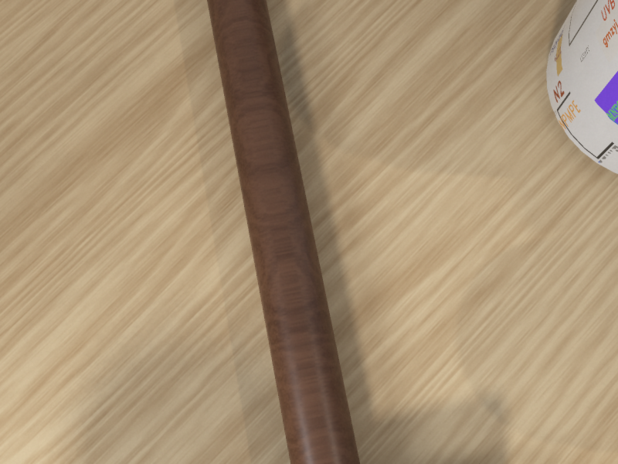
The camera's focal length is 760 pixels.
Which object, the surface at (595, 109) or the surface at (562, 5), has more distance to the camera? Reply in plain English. The surface at (562, 5) lies farther out.
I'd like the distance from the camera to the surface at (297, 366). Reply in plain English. The depth is 27.4 centimetres.
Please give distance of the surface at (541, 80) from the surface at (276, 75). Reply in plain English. About 11.5 centimetres, straight-line.
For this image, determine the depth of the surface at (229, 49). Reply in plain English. Its depth is about 30.8 centimetres.
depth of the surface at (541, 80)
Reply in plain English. 32.7 centimetres from the camera.
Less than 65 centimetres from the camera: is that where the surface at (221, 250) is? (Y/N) Y
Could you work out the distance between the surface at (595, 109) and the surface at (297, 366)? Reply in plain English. approx 14.7 centimetres
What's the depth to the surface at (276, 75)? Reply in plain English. That's 30.9 centimetres.
